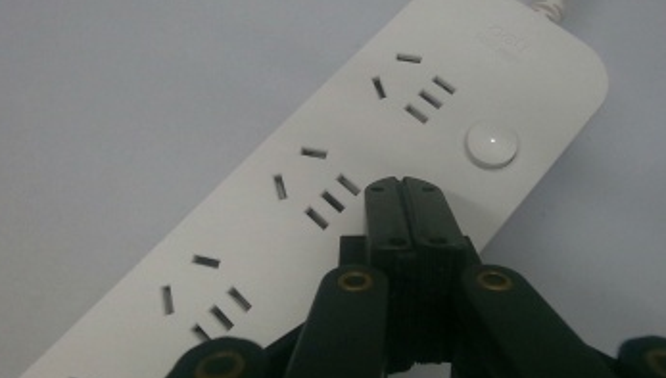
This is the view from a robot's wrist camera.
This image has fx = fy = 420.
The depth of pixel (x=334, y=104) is 4.9 inches.
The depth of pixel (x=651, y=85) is 5.8 inches.
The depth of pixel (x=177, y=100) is 6.6 inches.
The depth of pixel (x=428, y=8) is 5.2 inches.
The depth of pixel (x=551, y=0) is 5.4 inches.
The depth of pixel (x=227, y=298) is 4.3 inches.
